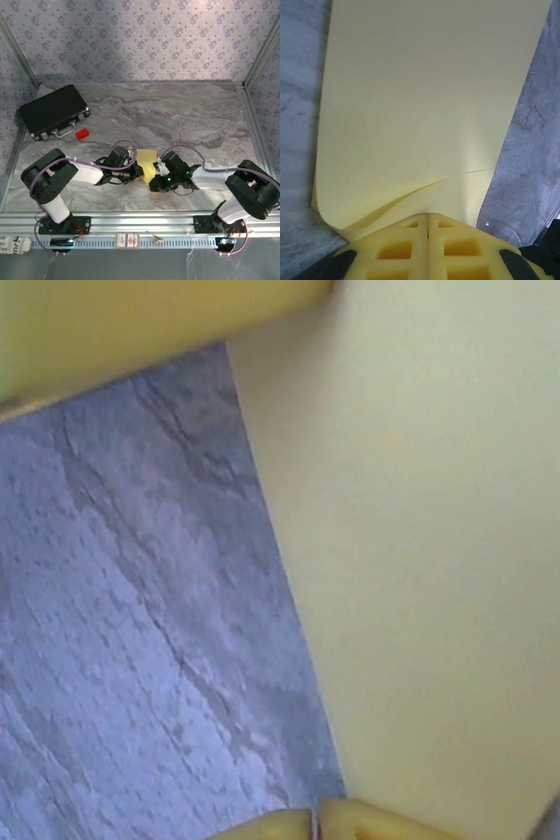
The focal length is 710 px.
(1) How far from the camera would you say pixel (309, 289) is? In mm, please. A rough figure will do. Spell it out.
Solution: Seventy-four millimetres
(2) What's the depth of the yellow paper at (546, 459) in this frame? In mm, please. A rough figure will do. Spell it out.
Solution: Sixty-six millimetres
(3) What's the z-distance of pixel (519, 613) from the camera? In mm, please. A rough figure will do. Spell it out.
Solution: Seventy millimetres
